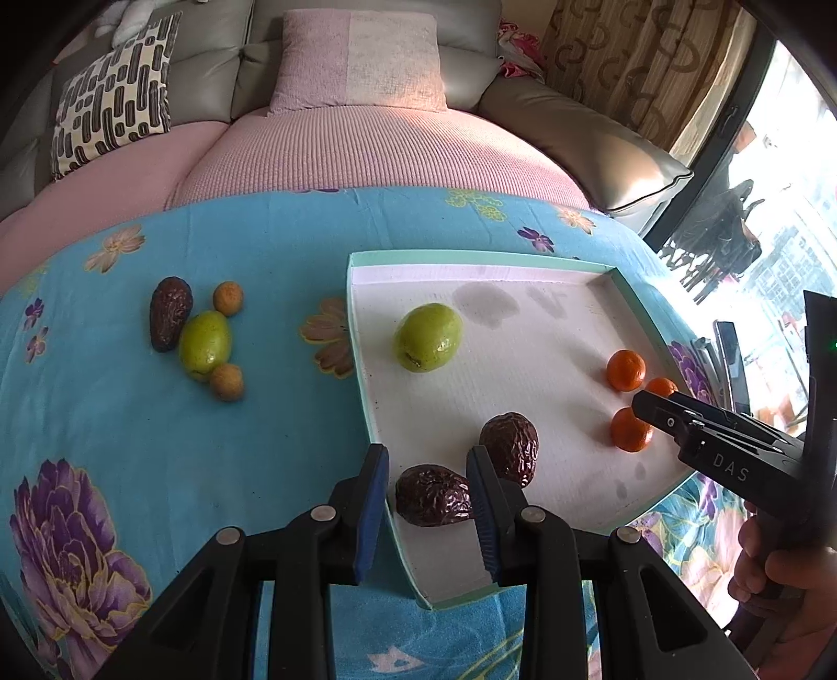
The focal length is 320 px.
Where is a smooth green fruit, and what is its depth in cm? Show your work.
Pixel: (428, 338)
Opposite edges: (408, 370), (447, 305)
Span in the image = √((447 - 408)² + (370 - 305)²) = 76 px
Actual span ≈ 4.8 cm
Depth = focal length × actual span / span in the image = 320 × 4.8 / 76 = 20.2 cm
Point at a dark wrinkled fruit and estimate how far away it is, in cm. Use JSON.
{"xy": [169, 313], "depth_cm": 17.6}
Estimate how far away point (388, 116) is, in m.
0.471
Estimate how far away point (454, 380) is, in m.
0.218
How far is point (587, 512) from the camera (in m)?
0.187
